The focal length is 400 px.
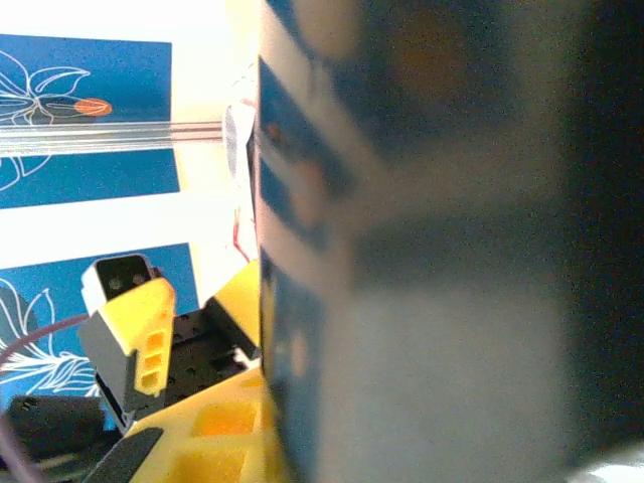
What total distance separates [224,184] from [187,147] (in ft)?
0.367

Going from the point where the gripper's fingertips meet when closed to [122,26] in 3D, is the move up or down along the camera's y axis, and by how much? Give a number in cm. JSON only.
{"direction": "up", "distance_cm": 32.7}

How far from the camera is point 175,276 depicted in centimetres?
79.0

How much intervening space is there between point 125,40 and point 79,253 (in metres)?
0.399

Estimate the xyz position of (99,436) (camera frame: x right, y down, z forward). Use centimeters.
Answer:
(-15.8, 14.1, 28.0)

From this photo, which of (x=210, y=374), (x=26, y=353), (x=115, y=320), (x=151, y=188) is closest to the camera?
(x=115, y=320)

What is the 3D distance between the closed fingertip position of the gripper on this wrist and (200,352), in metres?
0.217

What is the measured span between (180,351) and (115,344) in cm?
7.9

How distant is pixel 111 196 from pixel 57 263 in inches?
6.18

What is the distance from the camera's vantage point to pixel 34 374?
0.683 m

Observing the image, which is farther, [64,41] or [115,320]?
[64,41]

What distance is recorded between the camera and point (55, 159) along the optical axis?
0.756 m

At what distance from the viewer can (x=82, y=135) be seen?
0.759 m

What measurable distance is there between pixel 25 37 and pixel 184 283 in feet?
1.525

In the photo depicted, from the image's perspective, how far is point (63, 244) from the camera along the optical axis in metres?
0.735

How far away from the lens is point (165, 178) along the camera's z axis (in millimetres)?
819

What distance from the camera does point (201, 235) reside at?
0.822m

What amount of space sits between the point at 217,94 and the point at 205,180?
18.5cm

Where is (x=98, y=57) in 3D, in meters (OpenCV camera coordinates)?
(-0.331, -0.273, 0.586)

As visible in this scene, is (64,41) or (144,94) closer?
(64,41)

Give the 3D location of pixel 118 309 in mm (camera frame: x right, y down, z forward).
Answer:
(-106, 37, 208)

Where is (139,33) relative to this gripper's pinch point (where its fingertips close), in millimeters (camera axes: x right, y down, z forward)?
(-257, -327, 461)

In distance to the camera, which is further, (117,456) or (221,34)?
(221,34)

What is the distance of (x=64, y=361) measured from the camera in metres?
0.701

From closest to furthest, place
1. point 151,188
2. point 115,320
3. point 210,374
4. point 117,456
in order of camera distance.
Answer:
point 117,456 < point 115,320 < point 210,374 < point 151,188

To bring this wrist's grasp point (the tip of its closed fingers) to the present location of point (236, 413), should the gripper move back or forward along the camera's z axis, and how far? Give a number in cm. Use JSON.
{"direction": "back", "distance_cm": 2.5}

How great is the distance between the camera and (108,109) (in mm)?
724
